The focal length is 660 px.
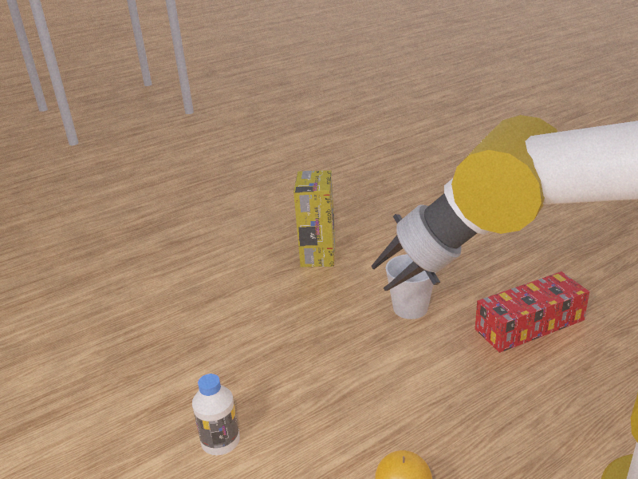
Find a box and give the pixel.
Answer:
(530, 310)

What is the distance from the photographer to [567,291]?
3.714 feet

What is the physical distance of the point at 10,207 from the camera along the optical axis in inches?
65.85

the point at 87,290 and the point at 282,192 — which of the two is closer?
the point at 87,290

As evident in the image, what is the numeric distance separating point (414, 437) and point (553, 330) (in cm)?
34.3

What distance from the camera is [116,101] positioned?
2.312m

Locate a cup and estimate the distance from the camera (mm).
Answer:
(409, 293), 1155 mm

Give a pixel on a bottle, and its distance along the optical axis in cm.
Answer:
[215,416], 92.0 cm

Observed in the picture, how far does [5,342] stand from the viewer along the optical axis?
1.210 m

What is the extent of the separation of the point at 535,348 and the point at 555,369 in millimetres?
54

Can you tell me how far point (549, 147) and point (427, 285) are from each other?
1.575 ft

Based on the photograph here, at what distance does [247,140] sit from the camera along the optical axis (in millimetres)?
1943

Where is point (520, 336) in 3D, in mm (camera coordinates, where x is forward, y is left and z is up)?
(1108, -337, -162)

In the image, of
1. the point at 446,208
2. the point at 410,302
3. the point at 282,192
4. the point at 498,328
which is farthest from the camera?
the point at 282,192

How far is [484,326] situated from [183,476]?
543mm

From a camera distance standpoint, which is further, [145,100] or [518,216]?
[145,100]

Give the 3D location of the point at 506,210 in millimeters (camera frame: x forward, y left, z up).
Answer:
(747, -212, 33)

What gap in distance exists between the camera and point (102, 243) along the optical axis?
4.889 ft

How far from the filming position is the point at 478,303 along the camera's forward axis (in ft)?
3.690

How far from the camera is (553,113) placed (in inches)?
77.83
